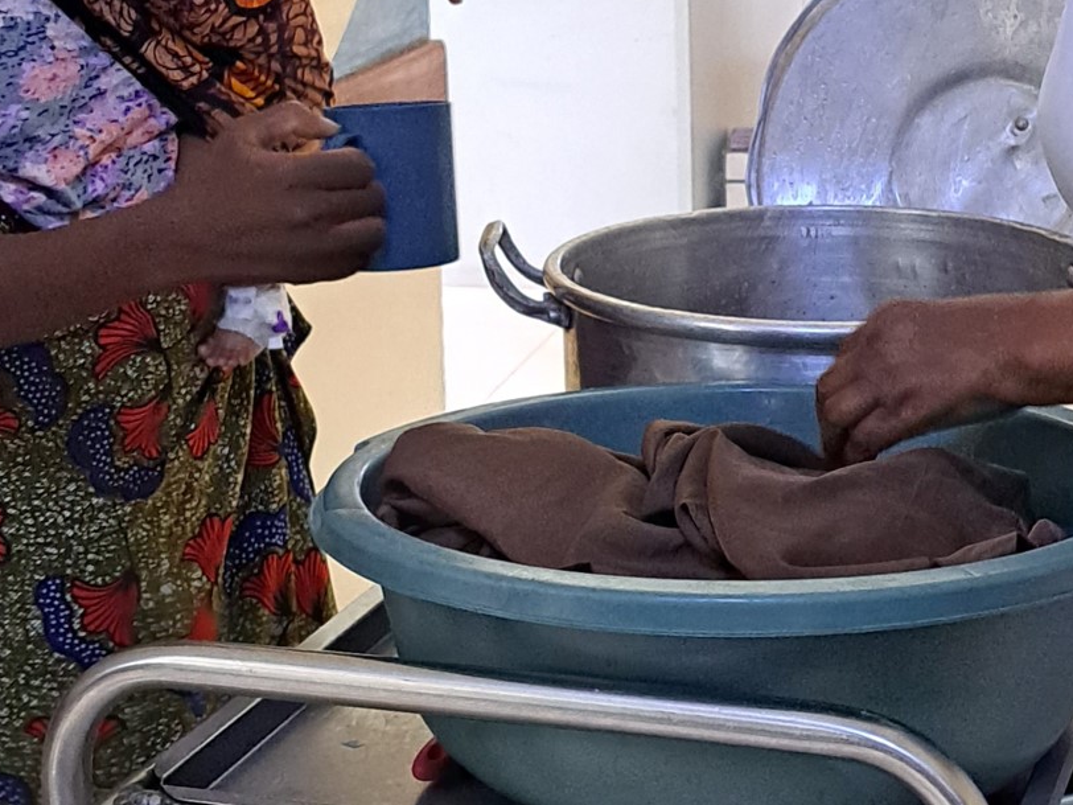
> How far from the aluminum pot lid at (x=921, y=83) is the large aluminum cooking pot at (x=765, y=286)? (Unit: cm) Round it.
32 cm.
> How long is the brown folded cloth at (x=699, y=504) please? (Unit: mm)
369 mm.
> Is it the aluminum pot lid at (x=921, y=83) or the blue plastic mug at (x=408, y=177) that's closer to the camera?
The blue plastic mug.
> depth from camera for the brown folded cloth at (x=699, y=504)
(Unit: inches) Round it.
58 in.
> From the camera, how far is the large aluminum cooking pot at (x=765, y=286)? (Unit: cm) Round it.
213 cm.
